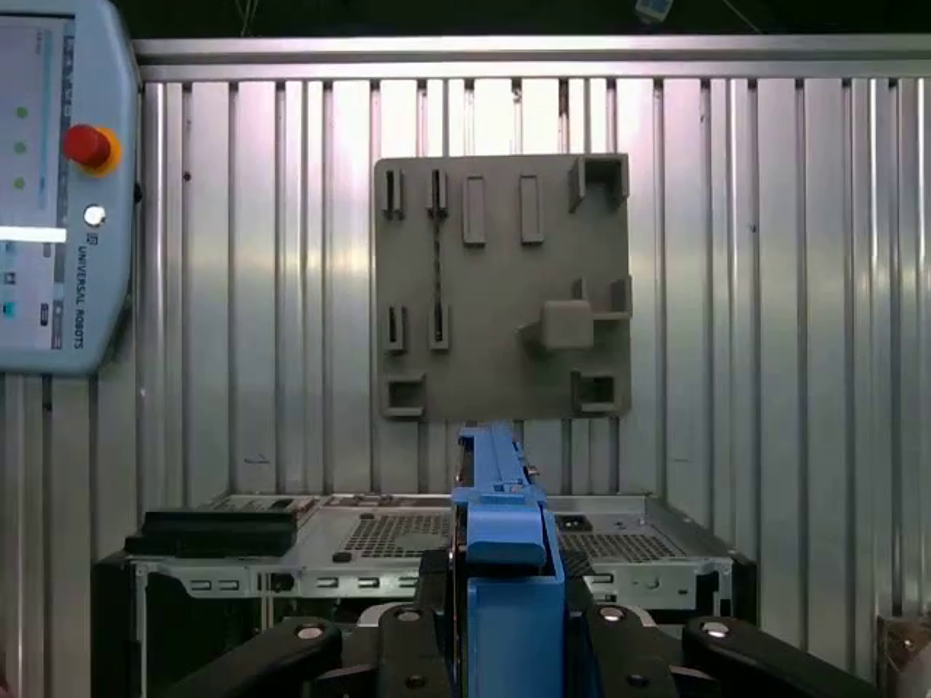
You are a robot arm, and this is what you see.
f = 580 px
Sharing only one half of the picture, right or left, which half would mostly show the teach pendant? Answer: left
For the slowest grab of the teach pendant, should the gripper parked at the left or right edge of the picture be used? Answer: right
